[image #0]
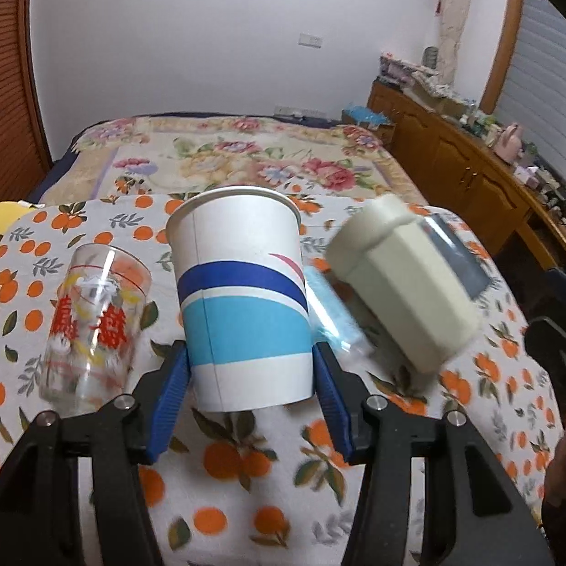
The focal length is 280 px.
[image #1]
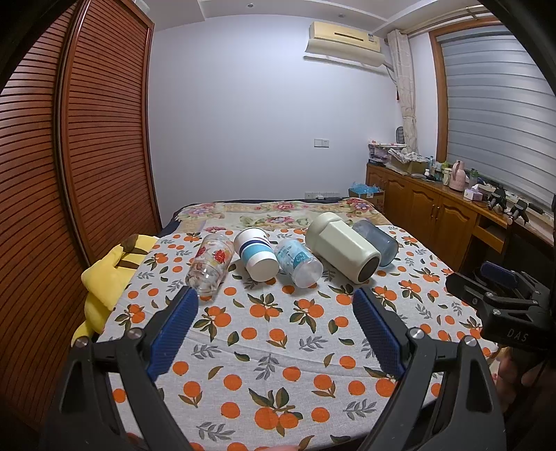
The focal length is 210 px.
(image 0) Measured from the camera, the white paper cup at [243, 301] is 3.9 in away.
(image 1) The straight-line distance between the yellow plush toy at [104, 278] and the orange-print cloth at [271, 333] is 18.7 in.
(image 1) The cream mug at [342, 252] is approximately 2.9 in in width.
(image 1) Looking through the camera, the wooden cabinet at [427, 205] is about 54.7 in away.
